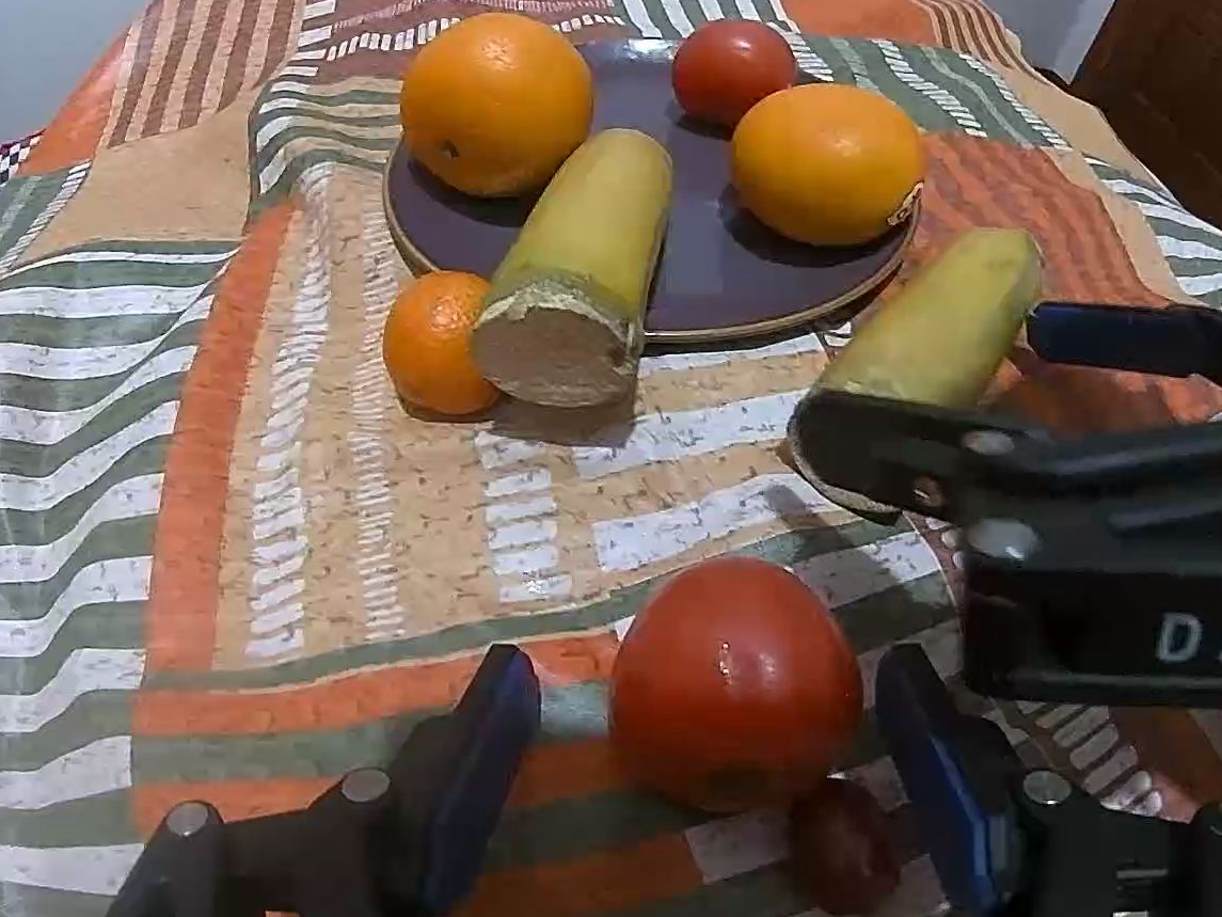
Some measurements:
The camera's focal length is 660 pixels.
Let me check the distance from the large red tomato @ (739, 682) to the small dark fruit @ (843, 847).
39 mm.

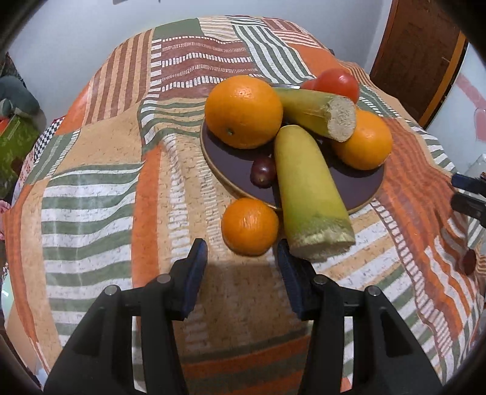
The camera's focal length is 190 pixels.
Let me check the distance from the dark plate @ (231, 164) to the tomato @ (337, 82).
121 mm.

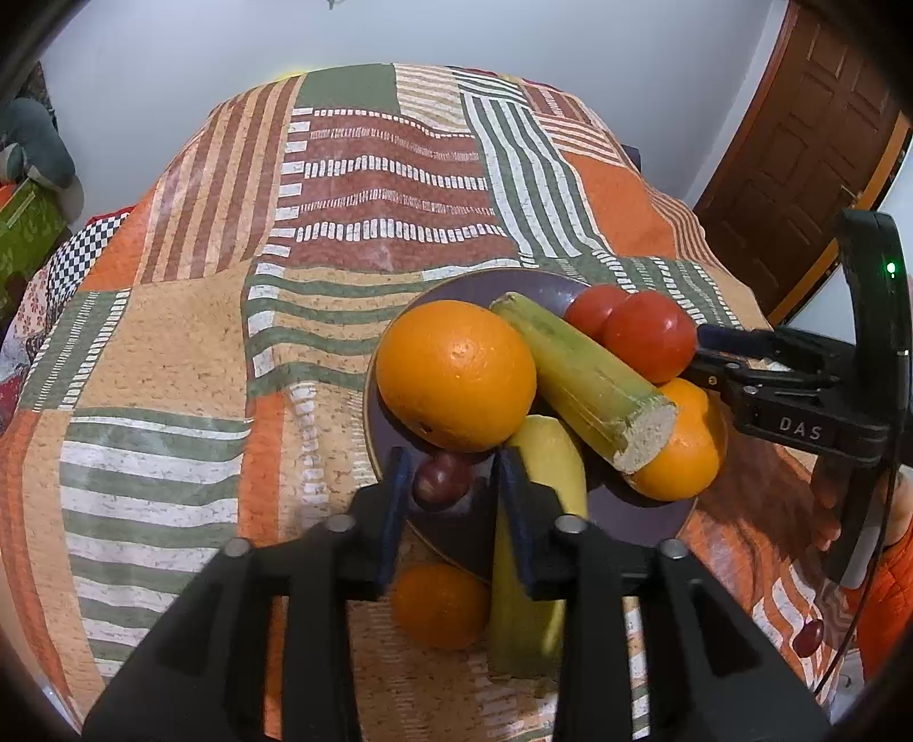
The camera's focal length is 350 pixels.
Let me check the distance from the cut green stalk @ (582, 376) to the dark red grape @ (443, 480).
68 mm.

